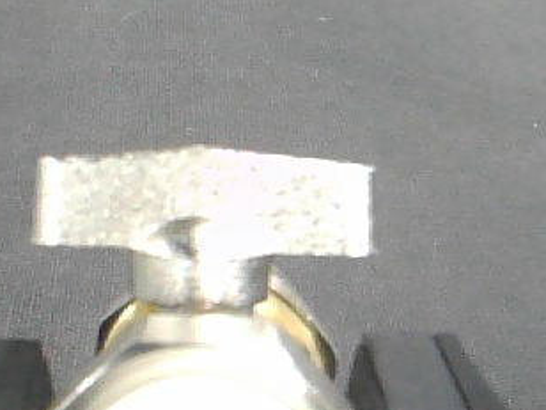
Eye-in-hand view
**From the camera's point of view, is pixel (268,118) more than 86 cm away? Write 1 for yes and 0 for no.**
0

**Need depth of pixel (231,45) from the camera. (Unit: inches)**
I'd estimate 24.4 in.

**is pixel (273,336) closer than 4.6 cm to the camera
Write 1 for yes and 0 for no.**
0

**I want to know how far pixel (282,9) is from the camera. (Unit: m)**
Roughly 0.668 m from the viewpoint.

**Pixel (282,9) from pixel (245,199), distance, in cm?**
It comes to 58.2 cm.

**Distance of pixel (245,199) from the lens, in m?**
Roughly 0.106 m.

